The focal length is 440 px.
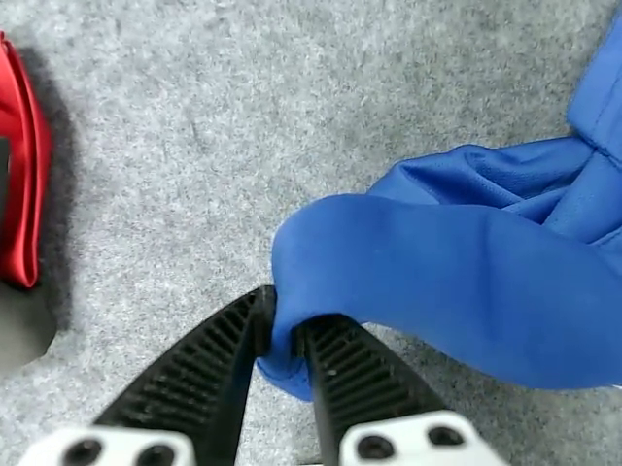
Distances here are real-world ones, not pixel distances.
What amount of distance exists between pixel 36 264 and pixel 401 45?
7.45 inches

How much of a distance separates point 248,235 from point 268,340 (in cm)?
9.3

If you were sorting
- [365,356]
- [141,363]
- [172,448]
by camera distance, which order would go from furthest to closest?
[141,363]
[365,356]
[172,448]

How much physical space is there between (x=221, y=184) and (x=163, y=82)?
0.05 metres

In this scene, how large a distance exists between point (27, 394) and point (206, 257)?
119mm

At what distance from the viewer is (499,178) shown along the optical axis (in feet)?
0.57

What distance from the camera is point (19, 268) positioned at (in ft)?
0.64

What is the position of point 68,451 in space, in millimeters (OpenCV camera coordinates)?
(-37, 36, 71)

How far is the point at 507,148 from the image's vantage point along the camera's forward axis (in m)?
0.18

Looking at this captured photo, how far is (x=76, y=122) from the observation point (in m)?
0.21

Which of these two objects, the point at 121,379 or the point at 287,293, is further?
the point at 121,379

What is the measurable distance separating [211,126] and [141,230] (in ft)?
0.20

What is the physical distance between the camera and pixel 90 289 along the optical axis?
218 millimetres

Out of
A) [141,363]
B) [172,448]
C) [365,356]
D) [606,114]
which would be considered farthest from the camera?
[141,363]

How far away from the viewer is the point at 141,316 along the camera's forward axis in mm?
218

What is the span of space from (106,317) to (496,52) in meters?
0.22

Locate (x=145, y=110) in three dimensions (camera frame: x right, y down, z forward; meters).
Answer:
(-0.071, -0.054, 0.206)

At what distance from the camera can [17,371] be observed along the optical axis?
0.741 ft

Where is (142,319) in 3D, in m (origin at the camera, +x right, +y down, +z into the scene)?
(-0.077, 0.046, 0.218)

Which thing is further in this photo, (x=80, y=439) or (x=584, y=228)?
(x=584, y=228)

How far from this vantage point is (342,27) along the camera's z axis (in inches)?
7.69

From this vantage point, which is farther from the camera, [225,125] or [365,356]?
[225,125]

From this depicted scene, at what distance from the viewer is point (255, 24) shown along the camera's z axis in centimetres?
19.8
